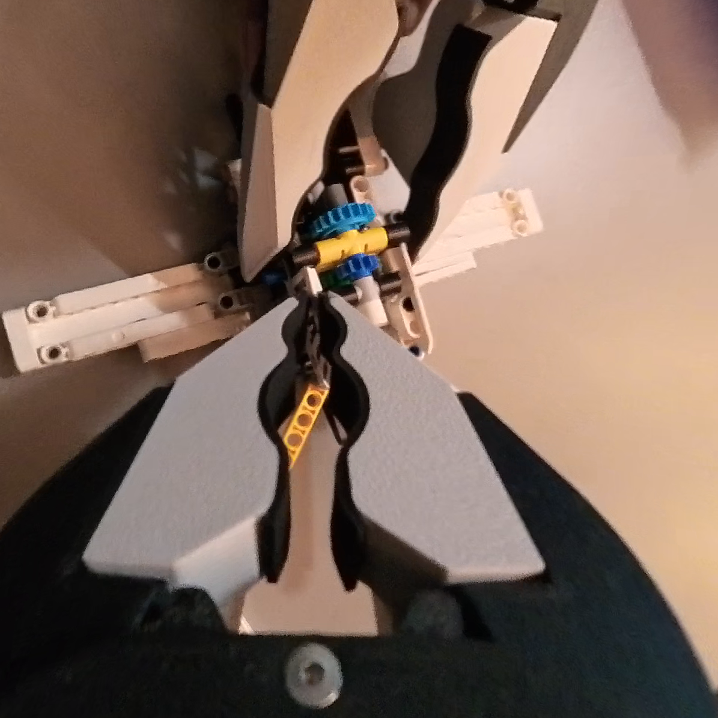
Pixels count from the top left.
farther from camera: pixel (x=489, y=464) than pixel (x=500, y=339)? (Y/N)
N.
How far off is pixel (x=446, y=211) from whoever took this picture? [centimeters] Tell me briefly.
In this image, the depth of pixel (x=446, y=211) is roughly 17.4 cm.
Of pixel (x=484, y=285) and pixel (x=334, y=324), which sits deeper in the scene? Tell me briefly.
Ranking pixel (x=484, y=285) and pixel (x=334, y=324) by depth, the farther comes out as pixel (x=484, y=285).
What's the distance to pixel (x=564, y=149) from the camera position? [centimeters] Tell me briefly.
Measured from the camera, pixel (x=564, y=149) is 25.5 cm away.
Give me the range from the camera to pixel (x=631, y=197). [centimeters] Tell me briefly.
In camera coordinates, pixel (x=631, y=197) has a depth of 27.8 cm.
So how far is pixel (x=631, y=197) from pixel (x=446, y=211)? [centimeters] Tell me briefly.
The distance from pixel (x=631, y=197) to pixel (x=446, y=211) is 16.1 cm.
